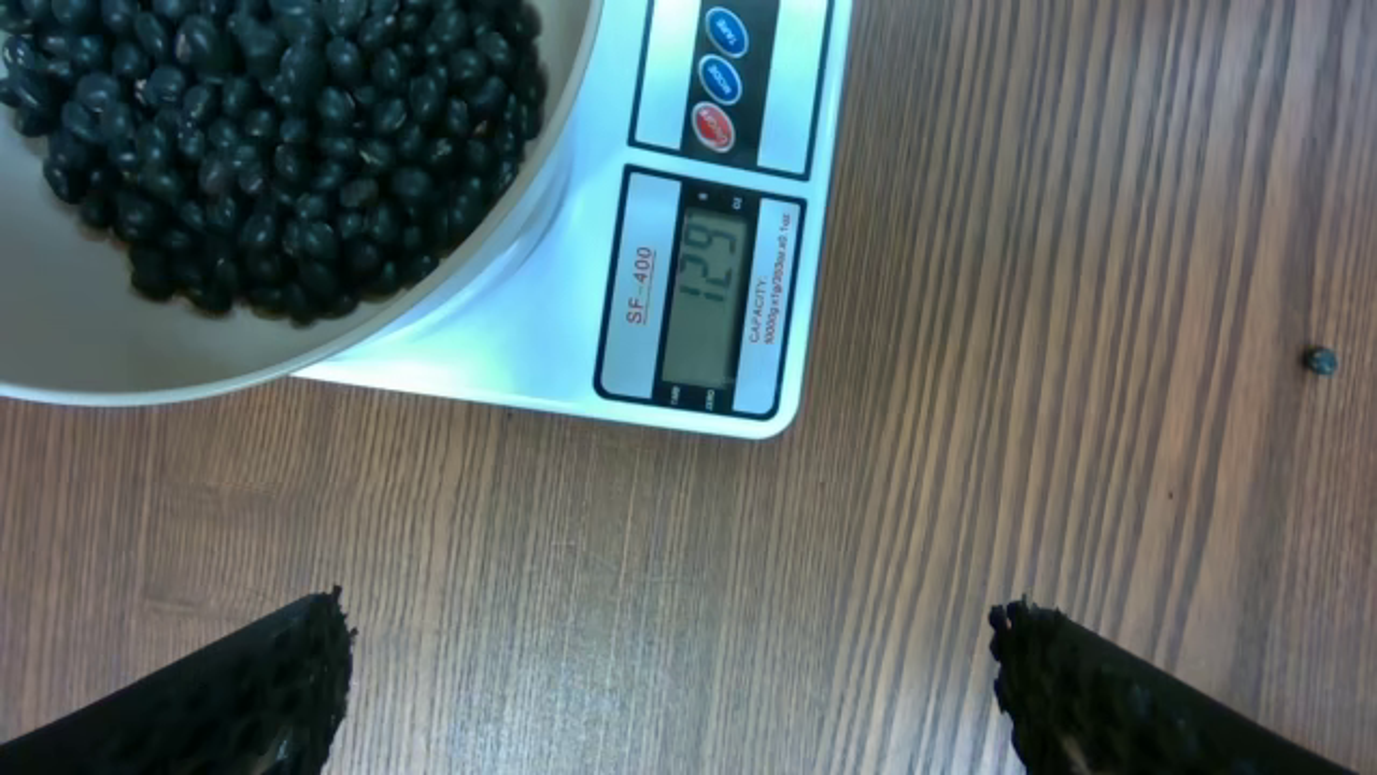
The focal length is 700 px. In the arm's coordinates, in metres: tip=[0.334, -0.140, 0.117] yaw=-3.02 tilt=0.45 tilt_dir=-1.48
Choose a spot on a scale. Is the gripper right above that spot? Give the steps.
Scale: pixel (642, 323)
Going straight down, the gripper lands at: (683, 495)
Error right in the image: about -0.013 m
Error up in the image: about 0.052 m
Image right, in the arm's axes = (cos(yaw), sin(yaw)) = (cos(-3.02), sin(-3.02)) = (-0.993, -0.121)
Image up, in the arm's axes = (-sin(yaw), cos(yaw)) = (0.121, -0.993)
Move = error right * image right + error up * image up = -0.013 * (-0.993, -0.121) + 0.052 * (0.121, -0.993) = (0.019, -0.050) m
New position = tip + move = (0.334, -0.140) + (0.019, -0.050) = (0.353, -0.190) m
Distance to move = sqrt(0.019^2 + (-0.050)^2) = 0.053 m
Lined up (within 0.02 m)? 0.053 >= 0.02, so no
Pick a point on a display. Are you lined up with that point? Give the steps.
Display: pixel (704, 308)
Going straight down, the gripper lands at: (683, 495)
Error right in the image: about 0.006 m
Error up in the image: about 0.057 m
Image right, in the arm's axes = (cos(yaw), sin(yaw)) = (cos(-3.02), sin(-3.02)) = (-0.993, -0.121)
Image up, in the arm's axes = (-sin(yaw), cos(yaw)) = (0.121, -0.993)
Move = error right * image right + error up * image up = 0.006 * (-0.993, -0.121) + 0.057 * (0.121, -0.993) = (0.001, -0.057) m
New position = tip + move = (0.334, -0.140) + (0.001, -0.057) = (0.335, -0.197) m
Distance to move = sqrt(0.001^2 + (-0.057)^2) = 0.057 m
Lined up (within 0.02 m)? 0.057 >= 0.02, so no
